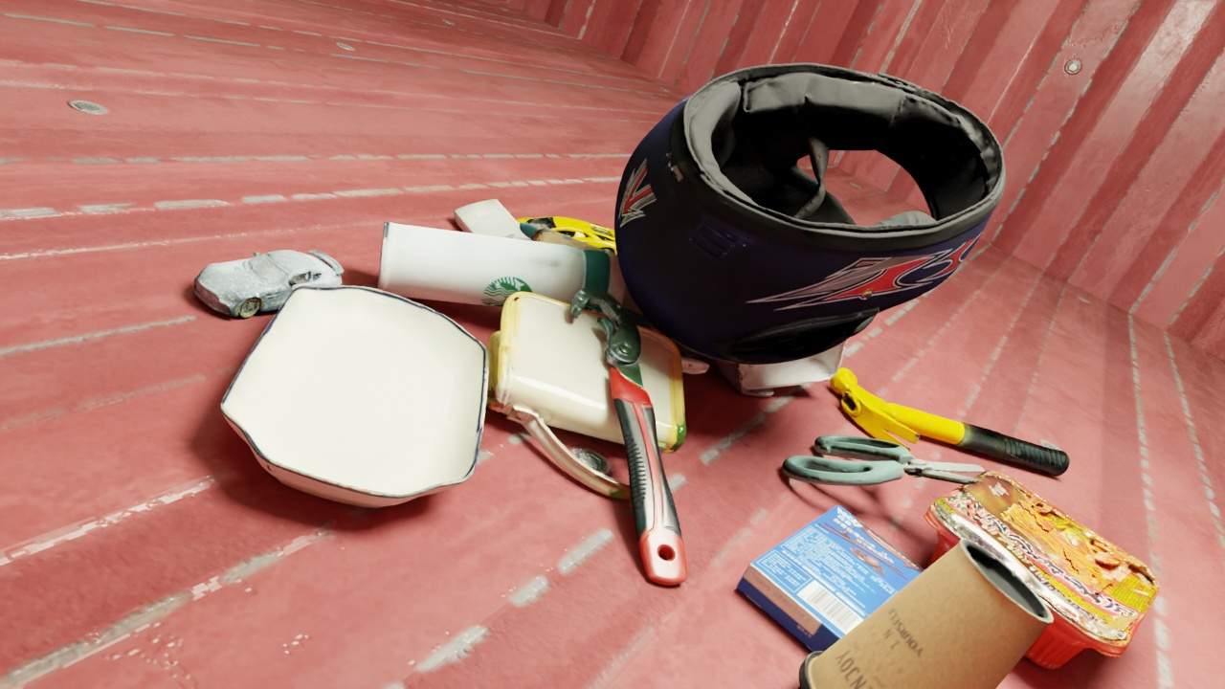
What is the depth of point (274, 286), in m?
0.69
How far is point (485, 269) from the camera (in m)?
0.78
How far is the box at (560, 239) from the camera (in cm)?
91.4
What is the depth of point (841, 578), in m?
0.63
